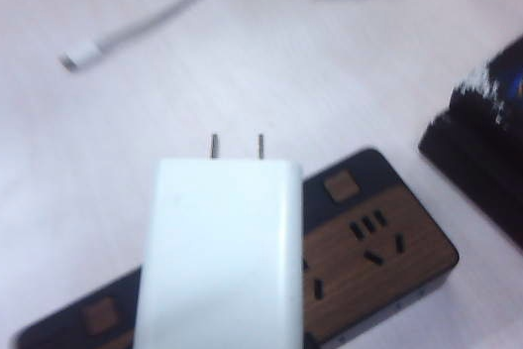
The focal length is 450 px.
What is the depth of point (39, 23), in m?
0.352
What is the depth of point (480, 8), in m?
0.302
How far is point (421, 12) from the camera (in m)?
0.308
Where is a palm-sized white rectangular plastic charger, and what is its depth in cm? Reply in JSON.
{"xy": [219, 324], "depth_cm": 8.2}
